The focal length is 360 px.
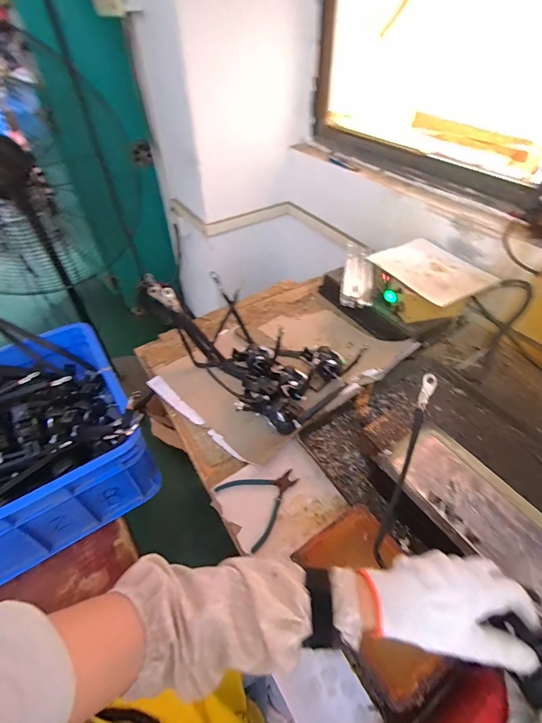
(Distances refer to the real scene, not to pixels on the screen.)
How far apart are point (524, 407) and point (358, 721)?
0.664 meters

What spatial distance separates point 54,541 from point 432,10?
1481 millimetres

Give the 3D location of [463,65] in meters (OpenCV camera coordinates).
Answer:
(0.491, -0.755, 0.912)

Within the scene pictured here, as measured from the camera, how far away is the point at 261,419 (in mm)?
772

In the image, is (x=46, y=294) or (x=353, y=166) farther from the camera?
(x=46, y=294)

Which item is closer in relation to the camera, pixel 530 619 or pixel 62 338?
pixel 530 619

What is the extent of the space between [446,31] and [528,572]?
1.189 m

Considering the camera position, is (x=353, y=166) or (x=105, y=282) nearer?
(x=353, y=166)

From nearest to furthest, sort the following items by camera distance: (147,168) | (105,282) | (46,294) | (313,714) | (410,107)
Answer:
1. (313,714)
2. (410,107)
3. (46,294)
4. (147,168)
5. (105,282)

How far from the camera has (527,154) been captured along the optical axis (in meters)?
0.831

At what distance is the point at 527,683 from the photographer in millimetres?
317

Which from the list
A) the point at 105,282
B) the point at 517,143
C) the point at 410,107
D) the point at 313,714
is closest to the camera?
the point at 313,714

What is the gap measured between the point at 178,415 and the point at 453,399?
0.612 metres

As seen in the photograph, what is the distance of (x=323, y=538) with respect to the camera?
1.740 ft

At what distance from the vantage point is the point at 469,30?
861mm

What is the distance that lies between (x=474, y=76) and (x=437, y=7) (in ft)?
0.609

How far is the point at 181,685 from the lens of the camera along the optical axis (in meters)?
0.297

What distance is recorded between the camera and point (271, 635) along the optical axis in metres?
0.292

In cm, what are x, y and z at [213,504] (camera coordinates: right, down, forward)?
(-10.2, 25.3, 63.6)

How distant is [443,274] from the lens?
0.883m

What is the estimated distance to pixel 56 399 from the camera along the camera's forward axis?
2.590ft

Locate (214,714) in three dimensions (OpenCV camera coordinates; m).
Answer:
(-0.070, 0.441, 0.448)
